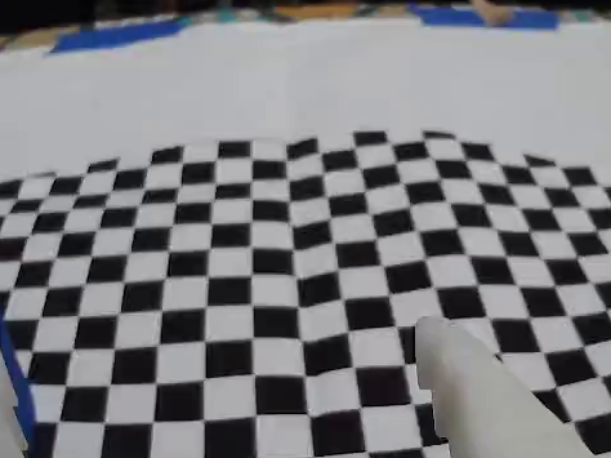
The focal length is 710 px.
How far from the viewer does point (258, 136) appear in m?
0.427

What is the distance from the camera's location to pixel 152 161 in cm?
40.6

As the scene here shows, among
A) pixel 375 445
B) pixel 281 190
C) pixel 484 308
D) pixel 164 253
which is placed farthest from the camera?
pixel 281 190

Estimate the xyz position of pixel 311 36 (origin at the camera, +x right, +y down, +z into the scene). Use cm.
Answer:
(0.3, -15.2, 54.8)

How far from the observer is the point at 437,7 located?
1.979 ft

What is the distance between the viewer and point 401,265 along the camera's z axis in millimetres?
323

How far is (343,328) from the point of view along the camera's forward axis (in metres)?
0.294

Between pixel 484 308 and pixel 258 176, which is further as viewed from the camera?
pixel 258 176

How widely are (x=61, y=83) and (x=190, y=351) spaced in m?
0.306

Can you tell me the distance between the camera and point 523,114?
442 millimetres

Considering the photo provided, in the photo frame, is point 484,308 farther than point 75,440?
Yes

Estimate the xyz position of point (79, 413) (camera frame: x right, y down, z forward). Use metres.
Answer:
(-0.091, 0.073, 0.259)

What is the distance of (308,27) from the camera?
1.854ft

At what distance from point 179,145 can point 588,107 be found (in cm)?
27.5

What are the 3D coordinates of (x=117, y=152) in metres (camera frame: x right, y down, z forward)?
(-0.116, -0.046, 0.418)

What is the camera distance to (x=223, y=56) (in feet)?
1.712

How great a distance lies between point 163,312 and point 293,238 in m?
0.079

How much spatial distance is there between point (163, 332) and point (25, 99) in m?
0.282

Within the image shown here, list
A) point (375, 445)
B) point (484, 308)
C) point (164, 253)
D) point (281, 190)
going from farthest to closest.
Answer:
point (281, 190), point (164, 253), point (484, 308), point (375, 445)

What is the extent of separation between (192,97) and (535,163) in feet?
0.754

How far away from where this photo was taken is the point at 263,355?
0.927ft

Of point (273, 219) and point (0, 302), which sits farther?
point (273, 219)

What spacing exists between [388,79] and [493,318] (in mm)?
236
